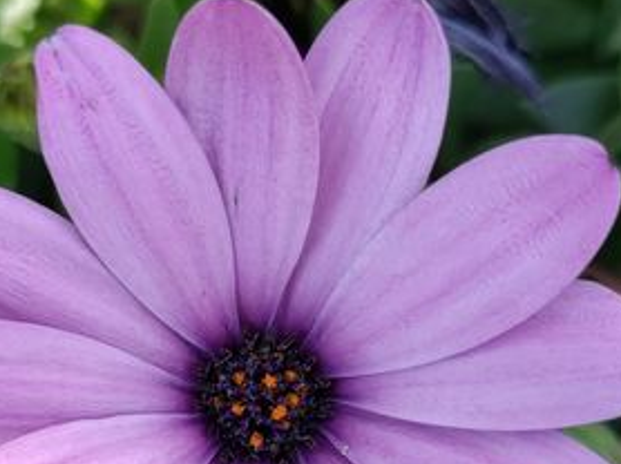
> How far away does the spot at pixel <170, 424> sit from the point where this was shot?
The depth is 7.3 in.
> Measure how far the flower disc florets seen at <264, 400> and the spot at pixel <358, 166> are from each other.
1.0 in
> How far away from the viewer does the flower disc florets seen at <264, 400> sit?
It's 7.6 in away.
